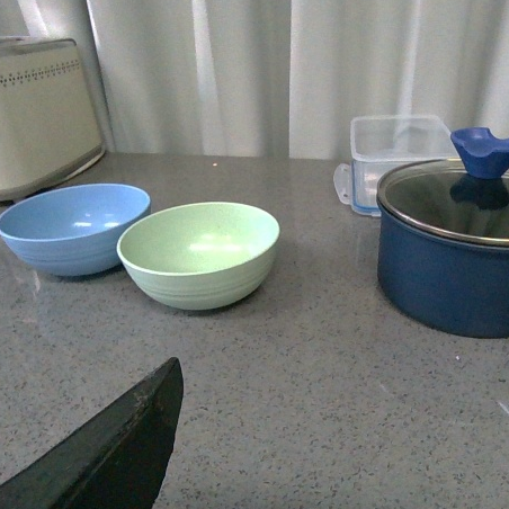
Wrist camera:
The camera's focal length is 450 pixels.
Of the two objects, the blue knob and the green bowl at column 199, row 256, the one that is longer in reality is the green bowl.
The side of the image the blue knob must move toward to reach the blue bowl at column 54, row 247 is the left.
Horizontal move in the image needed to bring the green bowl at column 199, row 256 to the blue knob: right.
